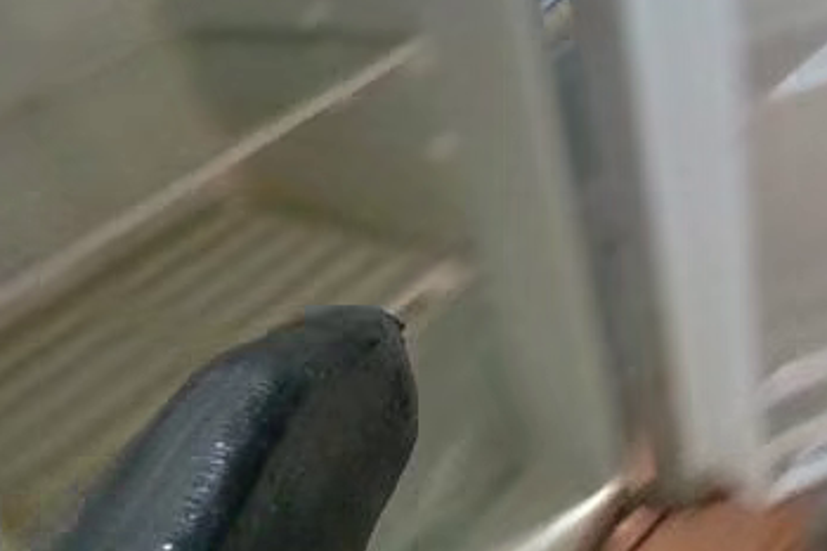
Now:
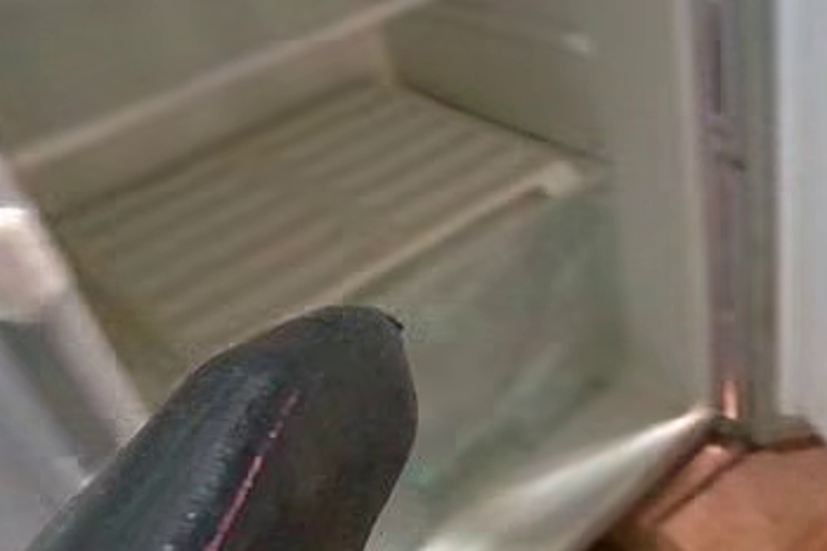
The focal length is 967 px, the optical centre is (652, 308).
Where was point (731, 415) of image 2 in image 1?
[645, 481]
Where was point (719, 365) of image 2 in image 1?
[625, 436]
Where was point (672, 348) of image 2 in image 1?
[576, 427]
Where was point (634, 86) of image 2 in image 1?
[506, 180]
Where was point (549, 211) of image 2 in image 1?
[435, 317]
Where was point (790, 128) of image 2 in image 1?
[665, 202]
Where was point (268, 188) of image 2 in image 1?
[138, 335]
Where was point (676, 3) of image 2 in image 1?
[539, 97]
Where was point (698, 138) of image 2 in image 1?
[577, 222]
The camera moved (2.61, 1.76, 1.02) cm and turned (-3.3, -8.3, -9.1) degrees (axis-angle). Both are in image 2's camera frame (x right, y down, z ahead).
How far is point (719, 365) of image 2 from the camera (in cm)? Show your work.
In image 1: (625, 436)
Lens distortion: small
Without the rotation = (625, 436) rotated by (3.3, 8.3, 9.1) degrees = (749, 386)
Shift in x = 749 - 719 = 30 px
Pixels from centre = 749 - 652 = 97 px
Depth = (focal length · move right - pixels from centre · move ahead) / shift = (967 · 2.61 - 97 · 1.02) / 30 = (2523.87 - 98.94) / 30 = 2424.93 / 30 = 80.8 cm
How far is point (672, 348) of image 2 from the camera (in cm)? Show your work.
In image 1: (576, 427)
Lens distortion: small
Without the rotation = (576, 427) rotated by (3.3, 8.3, 9.1) degrees = (702, 368)
Shift in x = 702 - 672 = 30 px
Pixels from centre = 702 - 652 = 50 px
Depth = (focal length · move right - pixels from centre · move ahead) / shift = (967 · 2.61 - 50 · 1.02) / 30 = (2523.87 - 51) / 30 = 2472.87 / 30 = 82.4 cm
